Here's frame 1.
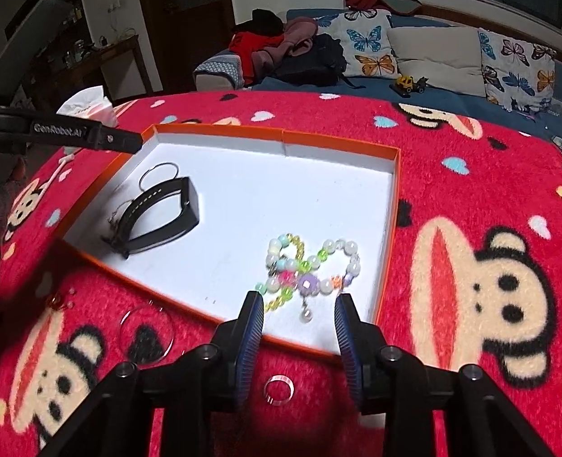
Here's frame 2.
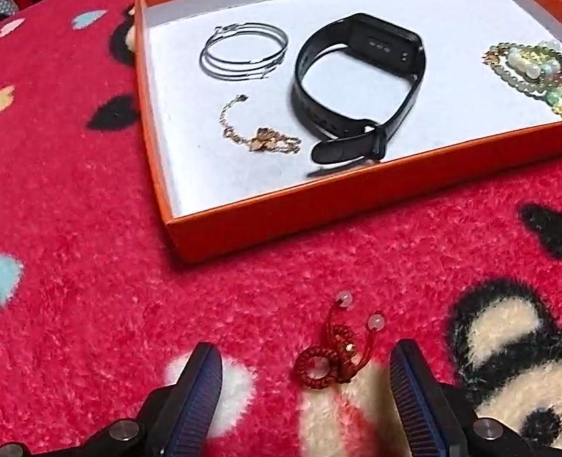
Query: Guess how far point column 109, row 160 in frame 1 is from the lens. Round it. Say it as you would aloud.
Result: Thirty-five centimetres.
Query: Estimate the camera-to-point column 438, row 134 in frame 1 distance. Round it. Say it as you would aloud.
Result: Twenty-nine centimetres.
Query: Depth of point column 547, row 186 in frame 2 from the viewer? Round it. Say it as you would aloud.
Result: Seventeen centimetres.
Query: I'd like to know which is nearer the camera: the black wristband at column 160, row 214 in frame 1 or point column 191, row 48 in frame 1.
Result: The black wristband at column 160, row 214 in frame 1.
